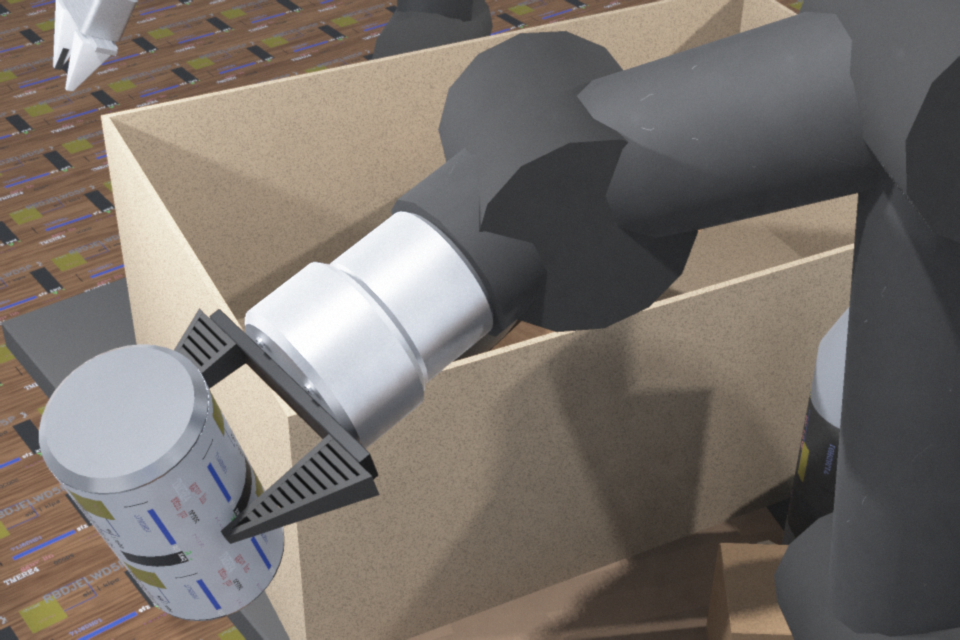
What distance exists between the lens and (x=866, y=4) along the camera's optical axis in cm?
53.0

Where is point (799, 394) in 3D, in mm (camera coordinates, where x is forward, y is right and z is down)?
(1032, 227, 53)

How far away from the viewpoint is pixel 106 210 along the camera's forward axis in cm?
317.7

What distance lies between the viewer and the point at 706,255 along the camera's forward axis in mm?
1359

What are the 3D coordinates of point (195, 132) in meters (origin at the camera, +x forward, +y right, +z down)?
(1.149, -0.225, -0.148)

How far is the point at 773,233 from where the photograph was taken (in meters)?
1.391

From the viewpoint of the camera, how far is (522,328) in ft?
3.216

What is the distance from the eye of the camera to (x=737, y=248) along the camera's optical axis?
4.494 feet

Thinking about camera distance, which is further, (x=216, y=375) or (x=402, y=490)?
(x=402, y=490)

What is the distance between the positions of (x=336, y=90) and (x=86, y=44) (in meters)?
0.328

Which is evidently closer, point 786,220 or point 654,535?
point 654,535

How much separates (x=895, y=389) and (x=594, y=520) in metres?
0.424

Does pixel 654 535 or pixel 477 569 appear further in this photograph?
pixel 654 535

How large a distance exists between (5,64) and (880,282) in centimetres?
351.7

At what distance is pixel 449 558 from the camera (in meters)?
0.952

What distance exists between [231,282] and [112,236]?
194.1 cm

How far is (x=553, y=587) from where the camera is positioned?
101.8 cm
